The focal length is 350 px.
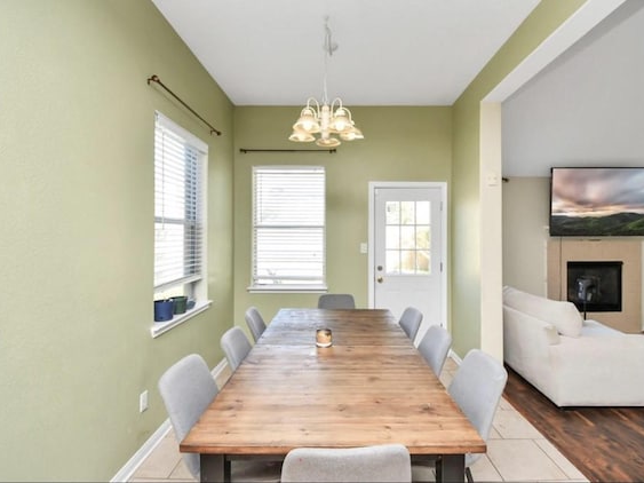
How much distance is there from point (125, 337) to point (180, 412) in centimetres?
90

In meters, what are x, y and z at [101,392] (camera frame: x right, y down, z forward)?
(-1.11, 0.76, 1.83)

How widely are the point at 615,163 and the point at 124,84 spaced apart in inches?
241

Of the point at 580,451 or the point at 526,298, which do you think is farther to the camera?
the point at 526,298

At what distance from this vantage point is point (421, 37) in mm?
2685

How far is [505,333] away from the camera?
3480mm

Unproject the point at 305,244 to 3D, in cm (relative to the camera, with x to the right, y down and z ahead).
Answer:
(-19, 4, 429)

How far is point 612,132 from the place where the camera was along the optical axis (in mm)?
4390

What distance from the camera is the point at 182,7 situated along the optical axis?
2399 millimetres

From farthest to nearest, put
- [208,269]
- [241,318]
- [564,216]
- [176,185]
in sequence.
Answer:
[564,216], [241,318], [208,269], [176,185]

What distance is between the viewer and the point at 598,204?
16.3ft

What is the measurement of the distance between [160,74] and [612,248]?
6.27 m

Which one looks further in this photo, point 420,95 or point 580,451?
point 420,95

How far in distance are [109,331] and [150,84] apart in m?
1.54

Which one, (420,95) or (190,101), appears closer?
(190,101)

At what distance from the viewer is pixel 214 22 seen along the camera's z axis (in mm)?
2562

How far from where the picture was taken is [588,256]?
516 cm

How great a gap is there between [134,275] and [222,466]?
1.42m

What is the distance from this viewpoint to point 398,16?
2437 millimetres

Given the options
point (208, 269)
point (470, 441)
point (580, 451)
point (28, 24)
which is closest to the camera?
point (470, 441)

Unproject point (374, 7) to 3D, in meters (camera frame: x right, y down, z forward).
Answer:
(0.35, -1.56, 2.34)

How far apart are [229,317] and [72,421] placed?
2.43 m

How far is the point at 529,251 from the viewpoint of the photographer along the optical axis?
17.0 feet
